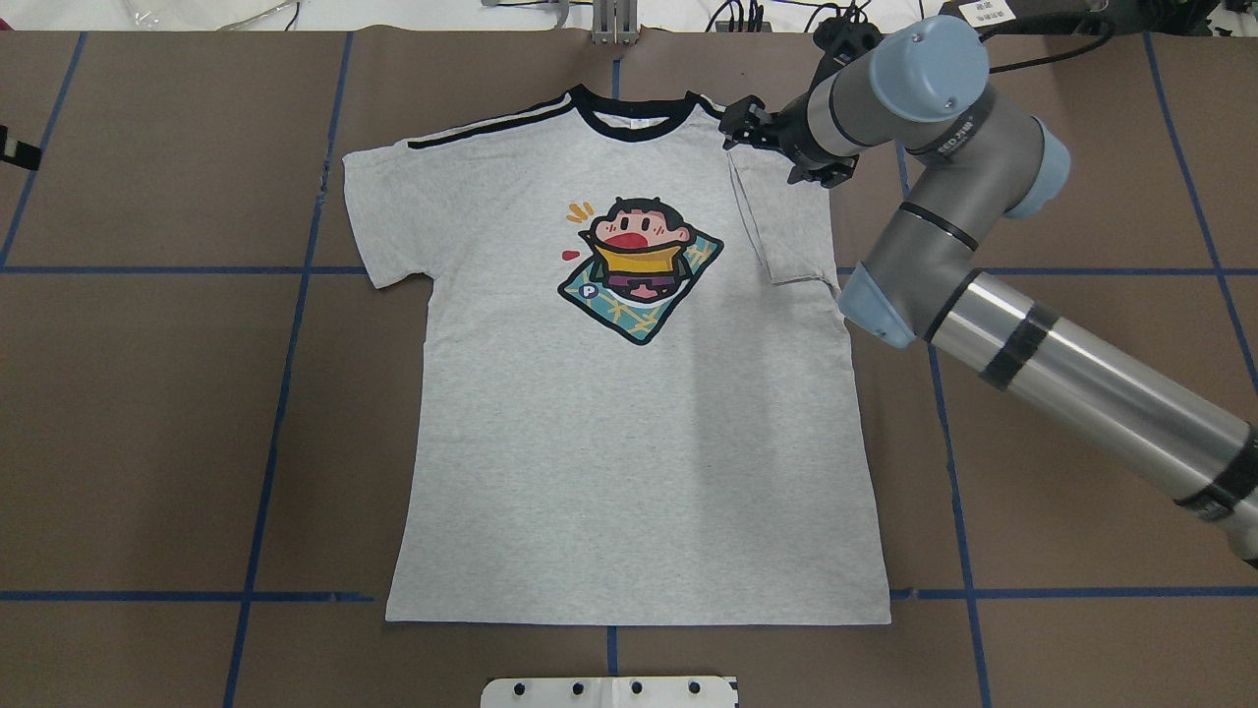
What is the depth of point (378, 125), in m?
0.974
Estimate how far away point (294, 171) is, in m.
0.943
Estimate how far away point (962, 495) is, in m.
0.799
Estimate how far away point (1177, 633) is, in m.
0.758
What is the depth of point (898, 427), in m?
0.828
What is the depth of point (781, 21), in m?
1.190
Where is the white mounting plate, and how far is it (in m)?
(671, 691), 0.711 m
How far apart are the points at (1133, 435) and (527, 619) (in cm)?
58.6
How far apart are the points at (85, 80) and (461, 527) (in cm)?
87.4
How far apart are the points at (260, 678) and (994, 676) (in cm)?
77.8
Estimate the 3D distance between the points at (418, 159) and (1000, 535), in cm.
87.5
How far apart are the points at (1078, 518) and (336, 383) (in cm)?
89.2
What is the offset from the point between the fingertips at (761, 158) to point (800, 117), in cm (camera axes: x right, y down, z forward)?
0.7, 0.7, -16.3
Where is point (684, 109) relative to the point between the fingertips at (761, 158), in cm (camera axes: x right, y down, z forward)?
-8.0, -11.4, 15.6
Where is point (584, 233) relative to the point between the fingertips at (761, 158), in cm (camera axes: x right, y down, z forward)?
-21.8, 7.5, 8.7
